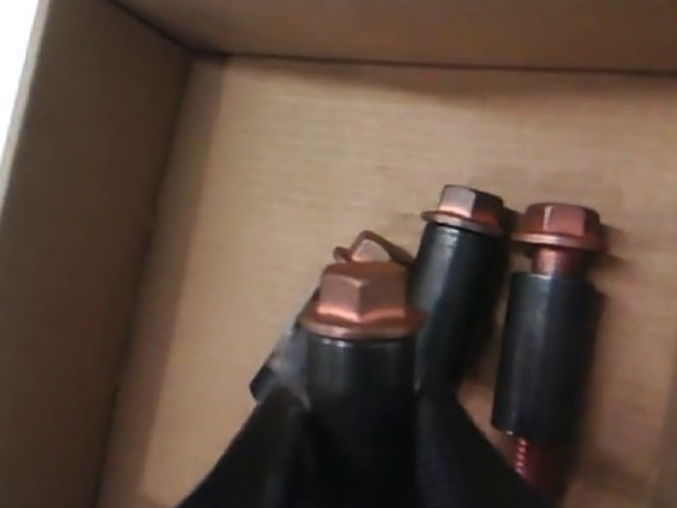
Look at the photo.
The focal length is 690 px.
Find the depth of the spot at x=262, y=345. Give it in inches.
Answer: About 7.3 inches
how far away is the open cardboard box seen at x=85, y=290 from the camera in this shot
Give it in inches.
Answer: About 6.8 inches
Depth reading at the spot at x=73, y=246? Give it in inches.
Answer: About 6.6 inches
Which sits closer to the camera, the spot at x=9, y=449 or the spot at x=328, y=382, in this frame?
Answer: The spot at x=328, y=382
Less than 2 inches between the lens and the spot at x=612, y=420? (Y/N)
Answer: N
